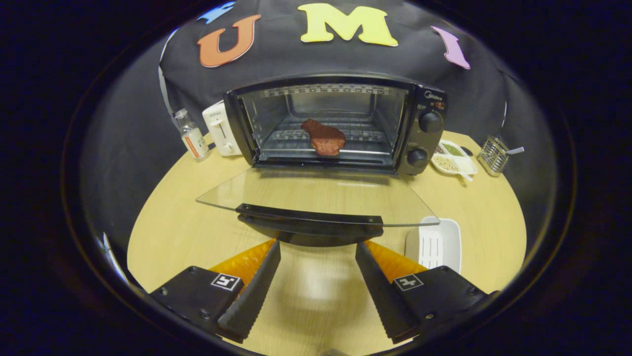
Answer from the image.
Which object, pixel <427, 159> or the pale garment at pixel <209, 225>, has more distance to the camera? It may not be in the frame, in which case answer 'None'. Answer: None
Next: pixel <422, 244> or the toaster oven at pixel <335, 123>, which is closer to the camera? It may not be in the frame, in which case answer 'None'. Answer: Pixel <422, 244>.
